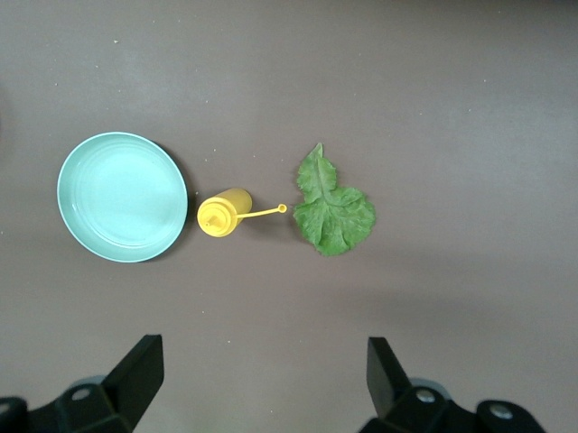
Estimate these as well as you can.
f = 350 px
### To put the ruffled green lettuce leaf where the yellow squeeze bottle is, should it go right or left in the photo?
left

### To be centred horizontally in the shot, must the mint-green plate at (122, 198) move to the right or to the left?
right

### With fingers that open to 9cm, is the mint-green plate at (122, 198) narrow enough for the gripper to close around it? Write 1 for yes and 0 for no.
0

